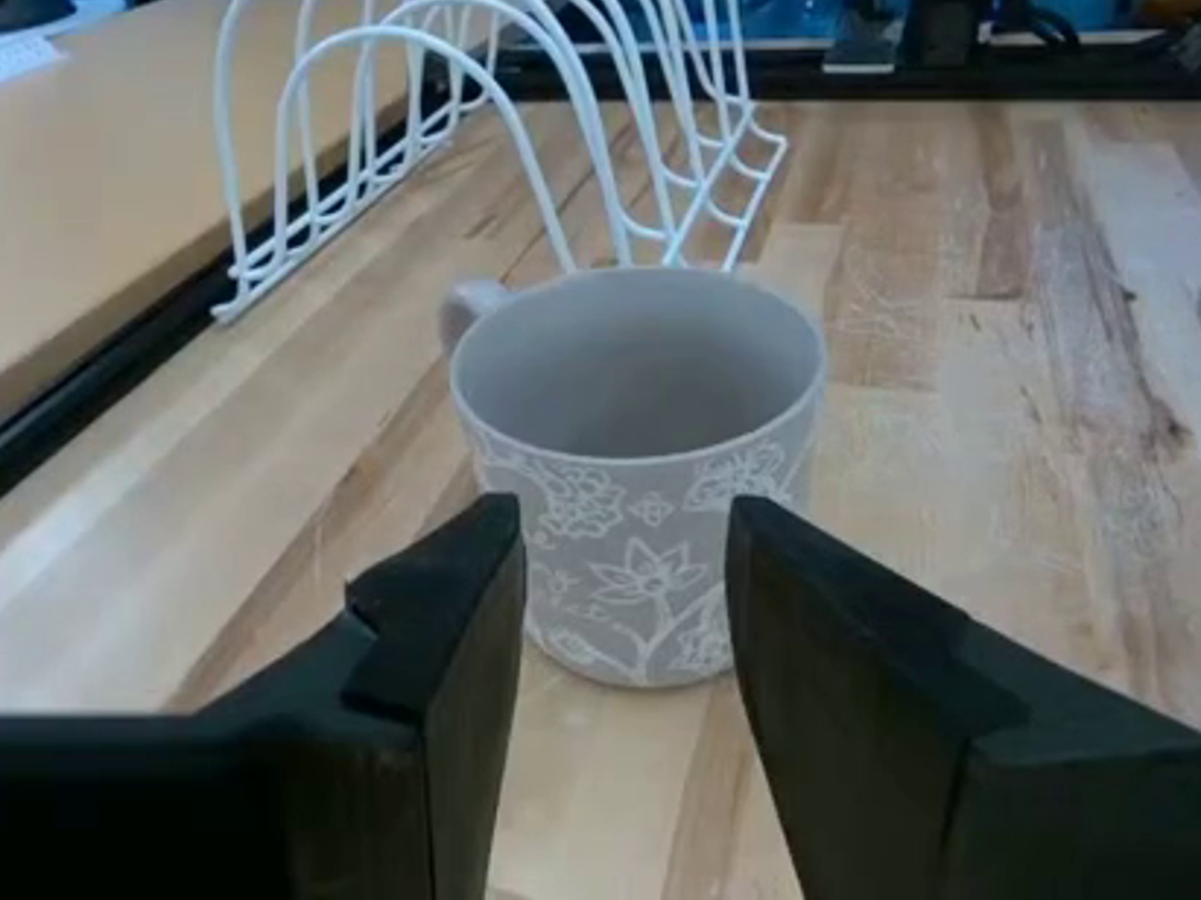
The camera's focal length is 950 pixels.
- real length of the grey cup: 12 centimeters
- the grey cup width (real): 8 centimeters
